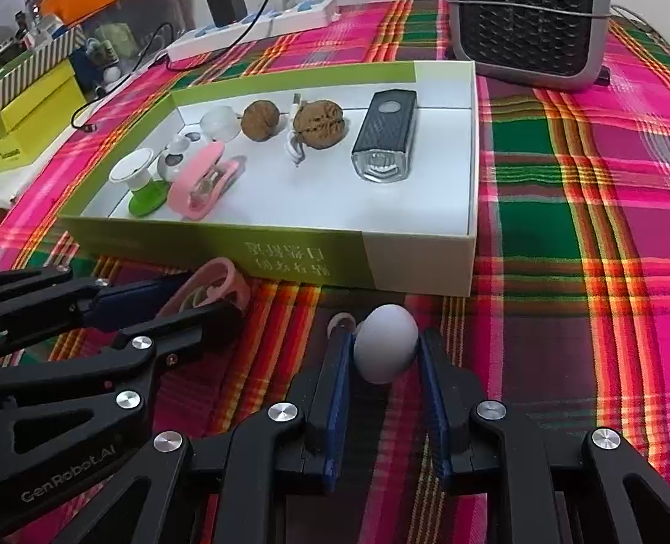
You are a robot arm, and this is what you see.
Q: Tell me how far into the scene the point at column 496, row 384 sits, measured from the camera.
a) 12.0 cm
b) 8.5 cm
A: a)
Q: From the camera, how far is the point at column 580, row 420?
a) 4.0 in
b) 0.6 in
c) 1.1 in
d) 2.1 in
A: a)
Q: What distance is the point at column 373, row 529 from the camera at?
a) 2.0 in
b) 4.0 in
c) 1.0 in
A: b)
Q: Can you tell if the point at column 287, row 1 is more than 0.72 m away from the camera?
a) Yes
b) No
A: b)
